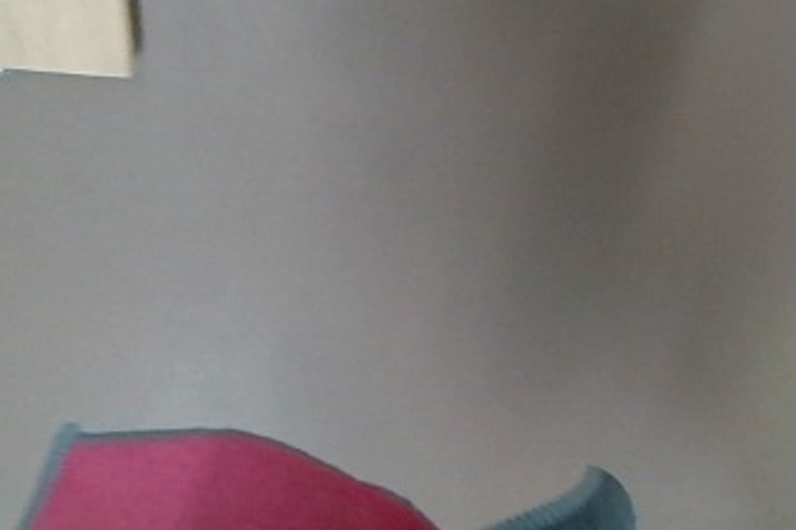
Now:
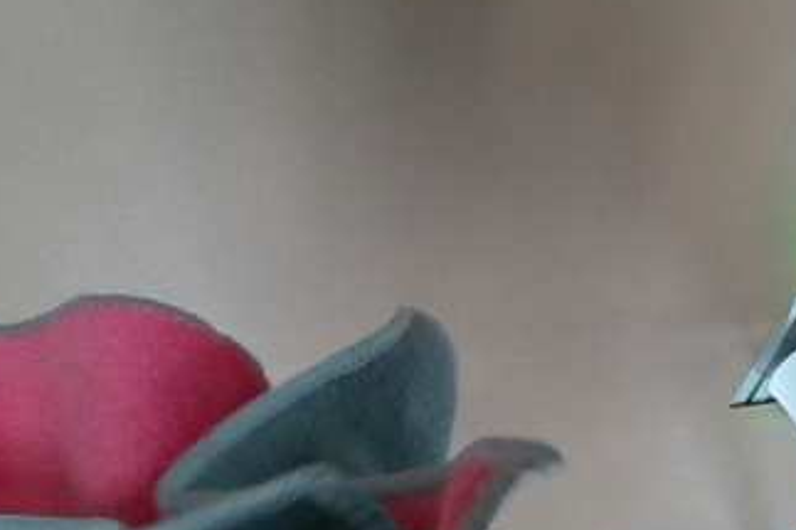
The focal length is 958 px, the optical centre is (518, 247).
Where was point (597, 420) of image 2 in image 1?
out of view
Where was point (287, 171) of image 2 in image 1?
[375, 347]
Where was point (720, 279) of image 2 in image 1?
[761, 499]
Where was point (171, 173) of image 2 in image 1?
[273, 336]
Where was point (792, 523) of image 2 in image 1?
out of view
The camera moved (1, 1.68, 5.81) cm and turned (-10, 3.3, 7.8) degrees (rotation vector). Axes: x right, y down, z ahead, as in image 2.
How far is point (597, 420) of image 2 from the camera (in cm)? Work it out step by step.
Match in image 1: out of view, so can't triangulate
Depth by eye ≈ 93.3 cm
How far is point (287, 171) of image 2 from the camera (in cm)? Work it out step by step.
Match in image 1: (375, 347)
Lens distortion: small
Corrected for the turn = (375, 347) rotated by (10, -3.3, -7.8) degrees = (323, 202)
Shift in x = 323 - 287 = 36 px
Pixels from centre = 323 - 518 = -195 px
Depth = (focal length × move right - pixels from centre × move ahead) / shift = (958 × 1 - (-195) × 5.81) / 36 = (958 - (-1132.95)) / 36 = 2090.95 / 36 = 58.1 cm
